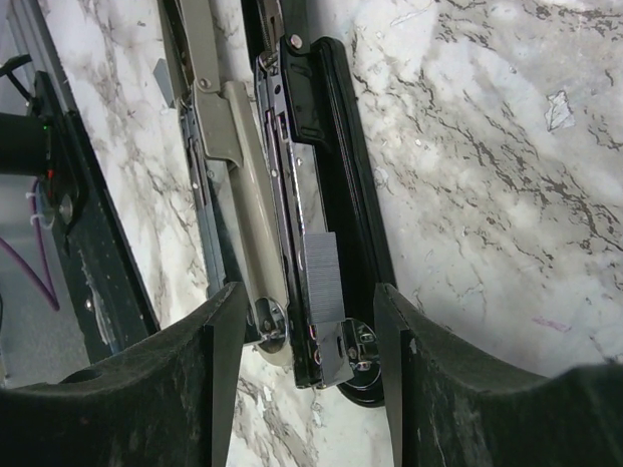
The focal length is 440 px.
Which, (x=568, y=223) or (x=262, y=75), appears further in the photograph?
(x=262, y=75)

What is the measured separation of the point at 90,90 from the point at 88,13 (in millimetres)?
71

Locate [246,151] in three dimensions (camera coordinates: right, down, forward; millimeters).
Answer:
(-34, -42, 228)

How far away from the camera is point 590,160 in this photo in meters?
0.124

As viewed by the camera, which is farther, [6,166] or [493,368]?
[6,166]

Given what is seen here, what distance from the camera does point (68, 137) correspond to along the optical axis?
449 mm

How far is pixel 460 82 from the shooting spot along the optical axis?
151mm

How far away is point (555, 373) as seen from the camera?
0.433 feet

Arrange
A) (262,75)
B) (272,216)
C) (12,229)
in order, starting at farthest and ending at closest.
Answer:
(12,229) → (272,216) → (262,75)

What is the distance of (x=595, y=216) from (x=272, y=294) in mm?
141

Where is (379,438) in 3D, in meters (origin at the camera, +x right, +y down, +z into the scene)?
(0.029, 0.087, 0.183)

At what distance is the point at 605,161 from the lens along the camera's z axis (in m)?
0.121

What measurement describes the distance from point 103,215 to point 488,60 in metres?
0.359

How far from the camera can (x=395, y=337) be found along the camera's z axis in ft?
0.326

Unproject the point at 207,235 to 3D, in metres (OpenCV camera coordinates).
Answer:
(-0.052, 0.001, 0.219)

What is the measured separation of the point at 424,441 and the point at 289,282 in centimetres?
10.1

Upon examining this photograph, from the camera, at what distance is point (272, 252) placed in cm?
21.7

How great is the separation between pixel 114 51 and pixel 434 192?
12.74 inches

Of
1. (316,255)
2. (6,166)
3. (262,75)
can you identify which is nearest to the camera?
(316,255)

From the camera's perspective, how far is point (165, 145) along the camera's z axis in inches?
12.17

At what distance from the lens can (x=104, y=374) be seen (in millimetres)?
74

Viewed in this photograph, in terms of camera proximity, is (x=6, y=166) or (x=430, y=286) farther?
(x=6, y=166)

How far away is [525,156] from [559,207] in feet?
0.064
